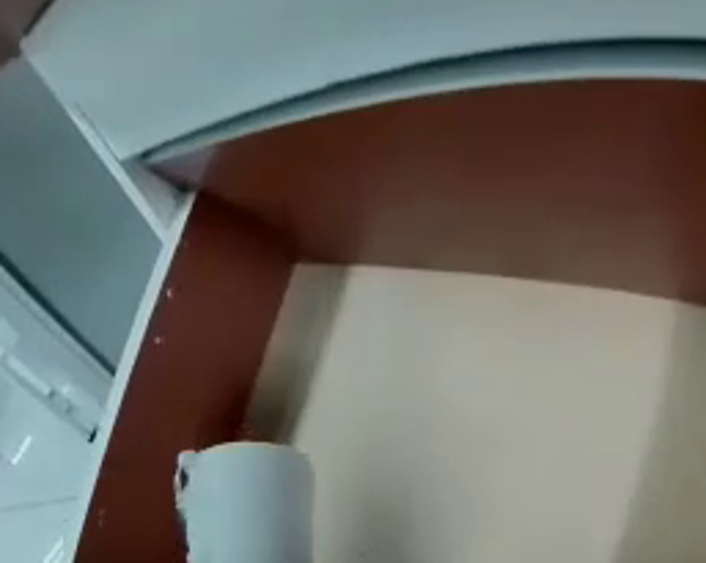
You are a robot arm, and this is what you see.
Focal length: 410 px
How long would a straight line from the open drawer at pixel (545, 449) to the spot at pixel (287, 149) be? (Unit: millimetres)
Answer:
About 190 mm.
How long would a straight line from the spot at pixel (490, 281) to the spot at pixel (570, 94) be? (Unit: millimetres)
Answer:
About 151 mm.
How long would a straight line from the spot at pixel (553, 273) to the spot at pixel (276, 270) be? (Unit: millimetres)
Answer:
About 176 mm.
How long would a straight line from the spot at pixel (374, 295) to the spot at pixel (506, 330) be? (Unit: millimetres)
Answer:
About 86 mm.
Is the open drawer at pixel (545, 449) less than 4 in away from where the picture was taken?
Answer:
No.
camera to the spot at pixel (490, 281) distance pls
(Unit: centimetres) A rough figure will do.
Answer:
About 25 cm.
